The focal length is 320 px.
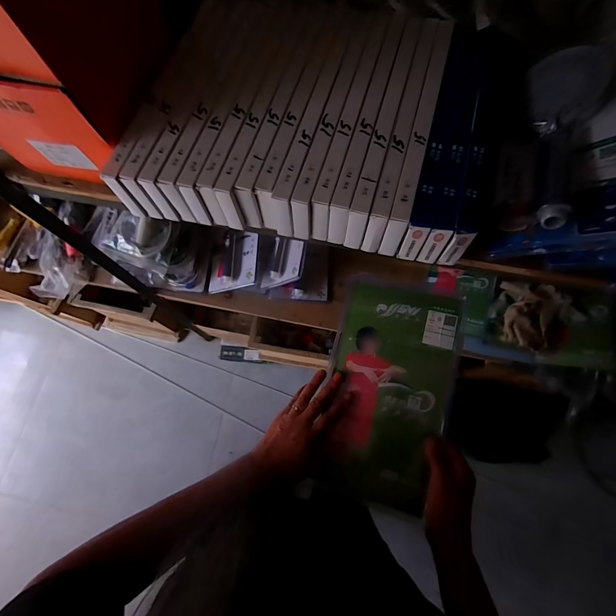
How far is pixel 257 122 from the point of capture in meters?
0.37

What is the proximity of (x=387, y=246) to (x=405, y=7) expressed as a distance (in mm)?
347

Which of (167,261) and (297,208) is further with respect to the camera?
(167,261)

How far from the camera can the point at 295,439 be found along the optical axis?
1.423ft

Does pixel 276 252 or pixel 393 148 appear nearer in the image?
pixel 393 148

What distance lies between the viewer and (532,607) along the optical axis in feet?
3.94

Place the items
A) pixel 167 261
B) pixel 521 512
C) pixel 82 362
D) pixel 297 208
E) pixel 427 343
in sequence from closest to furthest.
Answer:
1. pixel 297 208
2. pixel 427 343
3. pixel 167 261
4. pixel 521 512
5. pixel 82 362

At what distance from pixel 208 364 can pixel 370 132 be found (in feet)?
4.11

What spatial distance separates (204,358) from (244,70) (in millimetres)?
1209

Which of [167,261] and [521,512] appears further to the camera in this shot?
[521,512]

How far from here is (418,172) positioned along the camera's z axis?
34.2cm

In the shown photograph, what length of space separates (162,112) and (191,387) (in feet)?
4.16

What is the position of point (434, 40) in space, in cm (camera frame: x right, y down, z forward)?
(16.6, -34.9, 41.2)

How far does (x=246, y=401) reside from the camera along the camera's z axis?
4.577ft

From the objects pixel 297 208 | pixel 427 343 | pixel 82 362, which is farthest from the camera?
pixel 82 362

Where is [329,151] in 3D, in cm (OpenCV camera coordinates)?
(2.5, -17.4, 35.2)

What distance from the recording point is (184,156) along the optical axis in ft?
1.15

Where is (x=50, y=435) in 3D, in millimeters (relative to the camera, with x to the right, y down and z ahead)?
(-1143, 566, 1403)

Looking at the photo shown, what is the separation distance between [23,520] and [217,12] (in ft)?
6.54

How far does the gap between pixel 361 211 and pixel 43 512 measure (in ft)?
6.33

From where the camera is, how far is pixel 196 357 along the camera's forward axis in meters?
1.42

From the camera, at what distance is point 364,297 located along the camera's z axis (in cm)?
48.8

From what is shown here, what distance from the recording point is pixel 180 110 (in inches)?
14.78
